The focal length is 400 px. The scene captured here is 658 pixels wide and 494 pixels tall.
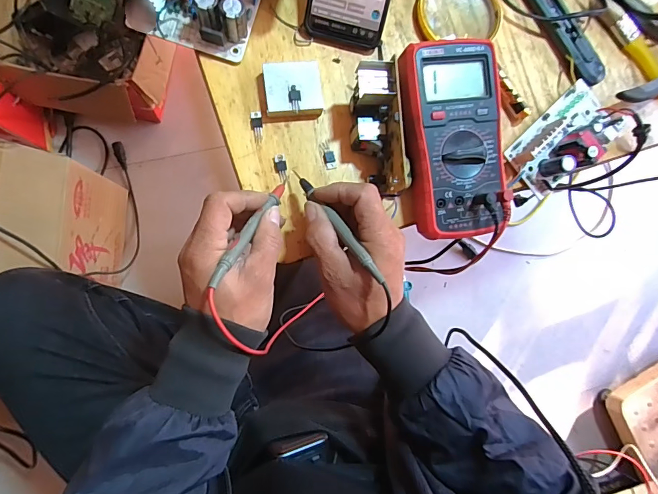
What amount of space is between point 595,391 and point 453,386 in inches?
36.58

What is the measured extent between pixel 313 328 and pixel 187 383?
30.6cm

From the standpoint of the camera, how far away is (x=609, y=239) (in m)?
1.068

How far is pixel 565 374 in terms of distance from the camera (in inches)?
39.39

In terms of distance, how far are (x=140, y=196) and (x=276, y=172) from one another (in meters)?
0.639

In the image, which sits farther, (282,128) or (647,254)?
(647,254)

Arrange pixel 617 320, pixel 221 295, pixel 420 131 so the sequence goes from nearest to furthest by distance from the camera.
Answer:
pixel 221 295 → pixel 420 131 → pixel 617 320

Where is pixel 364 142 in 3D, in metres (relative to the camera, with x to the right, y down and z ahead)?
(0.034, -0.100, 0.381)

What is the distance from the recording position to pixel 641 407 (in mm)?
942

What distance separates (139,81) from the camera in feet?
2.442

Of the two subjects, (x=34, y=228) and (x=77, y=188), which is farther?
(x=77, y=188)

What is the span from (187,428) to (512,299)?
90.8 cm

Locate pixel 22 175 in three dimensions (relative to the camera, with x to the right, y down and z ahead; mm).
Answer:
(-423, -99, 562)

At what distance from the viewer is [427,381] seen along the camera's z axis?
336 millimetres

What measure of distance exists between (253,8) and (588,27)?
370 mm

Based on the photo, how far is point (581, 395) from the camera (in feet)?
3.293

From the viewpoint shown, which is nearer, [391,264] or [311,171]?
[391,264]

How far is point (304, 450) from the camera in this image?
0.367 meters

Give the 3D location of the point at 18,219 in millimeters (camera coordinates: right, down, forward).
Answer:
(-426, -38, 560)

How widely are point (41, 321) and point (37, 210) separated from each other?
211mm

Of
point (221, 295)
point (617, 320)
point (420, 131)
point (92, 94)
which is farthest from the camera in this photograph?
point (617, 320)

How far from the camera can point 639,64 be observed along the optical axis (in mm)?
447

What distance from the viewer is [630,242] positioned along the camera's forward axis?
1.085 metres
